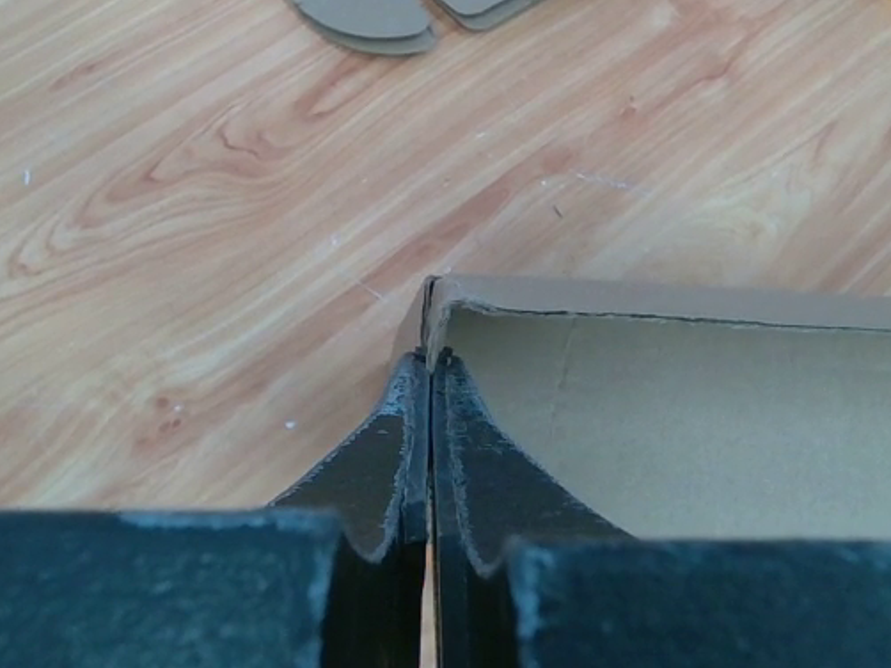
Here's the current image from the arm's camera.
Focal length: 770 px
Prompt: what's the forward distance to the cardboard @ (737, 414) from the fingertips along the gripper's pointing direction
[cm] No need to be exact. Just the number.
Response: 1

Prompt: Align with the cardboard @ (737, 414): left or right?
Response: right

